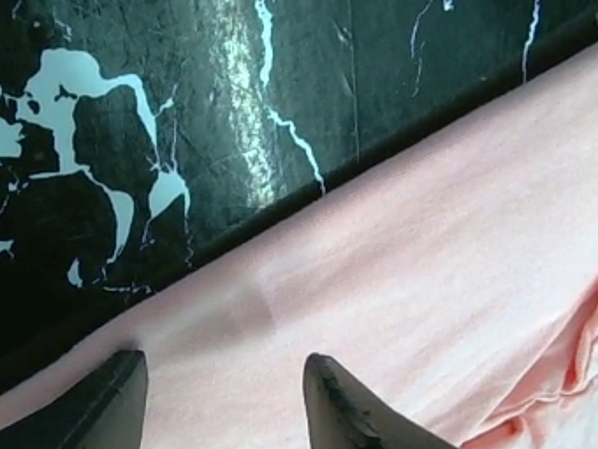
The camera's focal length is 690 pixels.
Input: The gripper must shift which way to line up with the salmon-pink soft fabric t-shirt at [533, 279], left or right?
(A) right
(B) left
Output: (A)
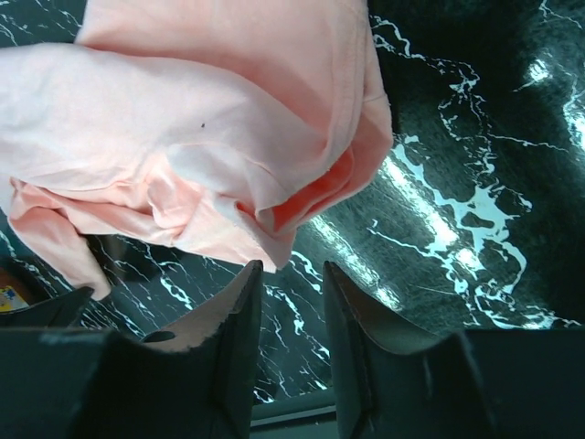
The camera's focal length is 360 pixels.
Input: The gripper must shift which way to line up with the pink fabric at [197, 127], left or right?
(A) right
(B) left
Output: (B)
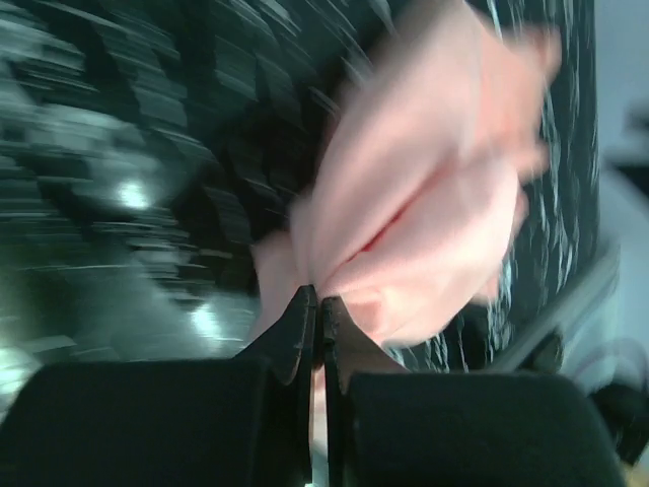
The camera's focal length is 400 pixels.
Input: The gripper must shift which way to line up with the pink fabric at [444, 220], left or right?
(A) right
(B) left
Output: (A)
